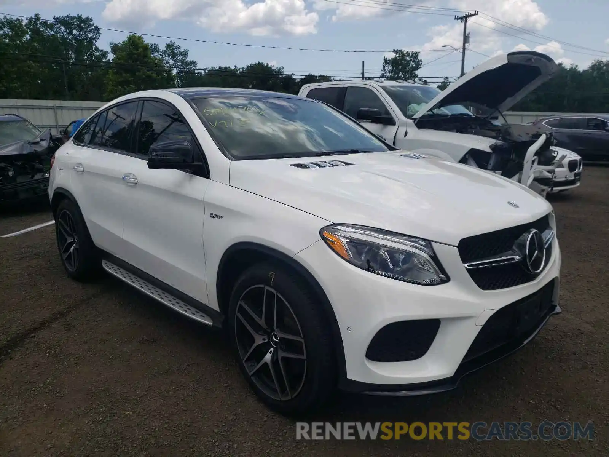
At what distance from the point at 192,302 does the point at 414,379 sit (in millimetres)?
1592

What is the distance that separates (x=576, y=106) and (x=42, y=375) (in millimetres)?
59026

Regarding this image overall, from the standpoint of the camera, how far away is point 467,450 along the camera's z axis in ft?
7.84

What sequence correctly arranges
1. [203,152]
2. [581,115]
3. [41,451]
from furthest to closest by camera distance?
[581,115] > [203,152] > [41,451]

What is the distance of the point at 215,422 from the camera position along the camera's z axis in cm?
262

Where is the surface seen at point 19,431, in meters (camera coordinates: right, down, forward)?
(-1.51, 1.08, 2.57)

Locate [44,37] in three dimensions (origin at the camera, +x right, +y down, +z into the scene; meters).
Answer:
(-39.56, -29.13, 73.81)

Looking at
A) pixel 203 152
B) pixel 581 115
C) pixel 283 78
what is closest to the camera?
pixel 203 152

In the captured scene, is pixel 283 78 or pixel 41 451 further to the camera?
pixel 283 78

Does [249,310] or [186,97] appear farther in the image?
[186,97]

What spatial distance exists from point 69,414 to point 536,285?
8.59ft

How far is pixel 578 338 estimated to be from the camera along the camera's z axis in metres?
3.49

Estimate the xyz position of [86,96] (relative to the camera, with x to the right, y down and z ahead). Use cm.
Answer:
(-2805, -1696, 6250)

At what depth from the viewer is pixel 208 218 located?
2.86 meters

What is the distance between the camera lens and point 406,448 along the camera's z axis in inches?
95.3

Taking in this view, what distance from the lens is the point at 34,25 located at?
232 feet

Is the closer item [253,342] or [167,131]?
[253,342]

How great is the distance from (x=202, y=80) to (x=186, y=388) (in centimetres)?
5816

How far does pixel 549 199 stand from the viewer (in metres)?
9.18

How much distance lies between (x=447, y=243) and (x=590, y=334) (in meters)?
2.15

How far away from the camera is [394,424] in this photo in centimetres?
259

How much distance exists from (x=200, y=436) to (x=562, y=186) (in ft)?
27.7

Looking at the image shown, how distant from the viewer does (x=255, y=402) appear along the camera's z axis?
278 centimetres
